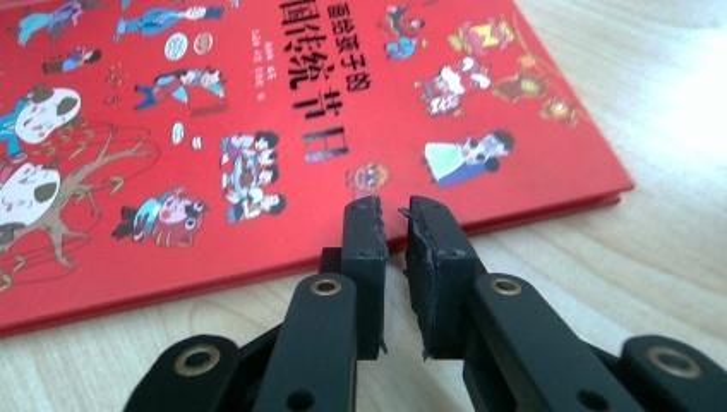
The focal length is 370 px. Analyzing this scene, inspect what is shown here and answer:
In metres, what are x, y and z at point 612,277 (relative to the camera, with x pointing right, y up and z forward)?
(0.075, -0.021, 0.111)

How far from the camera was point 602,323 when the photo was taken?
10.5 cm

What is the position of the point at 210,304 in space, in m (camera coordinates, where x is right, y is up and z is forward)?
(-0.048, -0.031, 0.117)

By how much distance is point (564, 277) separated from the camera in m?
0.112

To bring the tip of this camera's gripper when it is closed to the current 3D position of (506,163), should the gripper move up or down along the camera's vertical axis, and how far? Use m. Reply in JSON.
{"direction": "up", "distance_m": 0.020}

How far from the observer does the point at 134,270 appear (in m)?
0.113

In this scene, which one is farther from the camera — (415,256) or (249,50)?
(249,50)

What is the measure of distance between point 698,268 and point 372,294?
10.6 cm

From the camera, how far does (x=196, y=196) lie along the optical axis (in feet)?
0.404

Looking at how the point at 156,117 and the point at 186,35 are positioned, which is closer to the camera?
the point at 156,117

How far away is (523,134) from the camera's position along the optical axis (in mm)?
125

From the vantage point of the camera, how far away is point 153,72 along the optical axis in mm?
155

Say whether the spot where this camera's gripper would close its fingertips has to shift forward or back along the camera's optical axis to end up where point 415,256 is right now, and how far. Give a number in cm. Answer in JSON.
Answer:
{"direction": "back", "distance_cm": 2.9}

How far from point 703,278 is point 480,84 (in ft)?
0.299

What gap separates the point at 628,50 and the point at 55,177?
0.747 feet

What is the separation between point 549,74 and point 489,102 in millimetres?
26

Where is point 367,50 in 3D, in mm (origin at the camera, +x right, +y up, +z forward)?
(2, 62, 150)

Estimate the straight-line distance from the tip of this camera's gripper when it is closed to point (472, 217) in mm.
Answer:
25

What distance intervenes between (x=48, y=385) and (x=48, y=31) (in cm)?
16.0

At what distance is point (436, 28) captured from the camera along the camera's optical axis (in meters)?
0.153

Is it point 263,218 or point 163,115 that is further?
point 163,115

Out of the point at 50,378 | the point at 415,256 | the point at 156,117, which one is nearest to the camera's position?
the point at 415,256

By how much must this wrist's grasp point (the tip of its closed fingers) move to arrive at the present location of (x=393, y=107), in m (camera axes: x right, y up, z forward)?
(0.002, 0.042, 0.022)

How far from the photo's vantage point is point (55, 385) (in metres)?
0.109

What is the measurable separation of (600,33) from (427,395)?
0.536 ft

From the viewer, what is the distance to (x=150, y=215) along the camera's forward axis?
0.399ft

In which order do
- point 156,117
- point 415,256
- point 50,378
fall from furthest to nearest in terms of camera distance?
1. point 156,117
2. point 50,378
3. point 415,256
